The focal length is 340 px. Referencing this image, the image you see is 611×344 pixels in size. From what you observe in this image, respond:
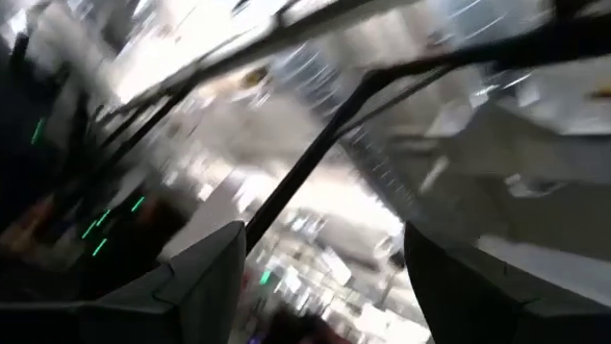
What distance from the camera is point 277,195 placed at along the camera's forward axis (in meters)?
0.763

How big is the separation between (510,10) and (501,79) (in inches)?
12.40

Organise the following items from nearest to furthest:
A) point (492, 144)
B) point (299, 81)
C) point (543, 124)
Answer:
point (543, 124)
point (492, 144)
point (299, 81)

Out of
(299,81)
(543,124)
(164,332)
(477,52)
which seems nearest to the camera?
(164,332)

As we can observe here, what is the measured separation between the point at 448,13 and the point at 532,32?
0.979 meters

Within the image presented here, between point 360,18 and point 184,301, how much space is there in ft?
5.126

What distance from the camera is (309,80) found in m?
2.652

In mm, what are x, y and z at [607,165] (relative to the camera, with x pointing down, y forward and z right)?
(-30, 1568, 1387)

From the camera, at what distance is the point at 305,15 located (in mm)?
1634

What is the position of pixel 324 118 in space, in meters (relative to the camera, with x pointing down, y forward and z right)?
(-0.460, 2.922, 0.159)

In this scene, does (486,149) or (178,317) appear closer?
(178,317)

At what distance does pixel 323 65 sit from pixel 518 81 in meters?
1.366

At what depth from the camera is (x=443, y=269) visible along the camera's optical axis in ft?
0.271

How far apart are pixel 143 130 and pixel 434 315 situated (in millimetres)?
1823

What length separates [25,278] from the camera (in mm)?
1470

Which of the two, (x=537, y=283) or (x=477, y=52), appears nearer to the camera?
(x=537, y=283)

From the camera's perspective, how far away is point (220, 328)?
0.261ft

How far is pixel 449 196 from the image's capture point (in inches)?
117.49

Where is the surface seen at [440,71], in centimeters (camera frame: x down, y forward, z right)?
(-22.4, 76.0, 30.1)

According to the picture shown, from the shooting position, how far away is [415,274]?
9.6 cm

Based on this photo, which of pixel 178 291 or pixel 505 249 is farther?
pixel 505 249

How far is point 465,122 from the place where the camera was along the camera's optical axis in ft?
6.340

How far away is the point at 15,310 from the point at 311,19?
1.746 meters
